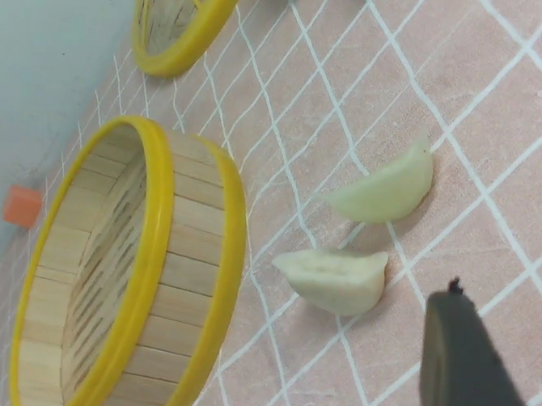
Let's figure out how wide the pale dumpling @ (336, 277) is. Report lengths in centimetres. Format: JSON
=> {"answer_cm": 3.0}
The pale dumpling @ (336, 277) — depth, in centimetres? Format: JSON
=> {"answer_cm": 33.0}
